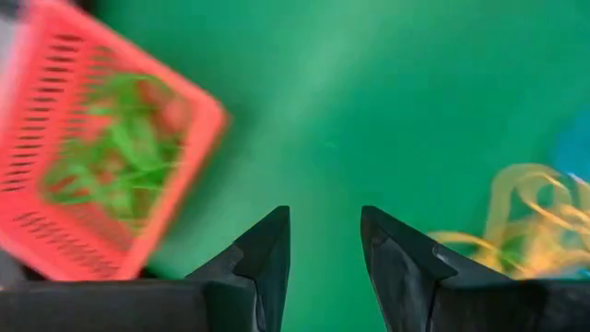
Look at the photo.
L/R of the orange basket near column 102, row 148 w.r.t. gripper: Left.
remaining stroke from the fingertips to the orange basket: 0.115 meters.
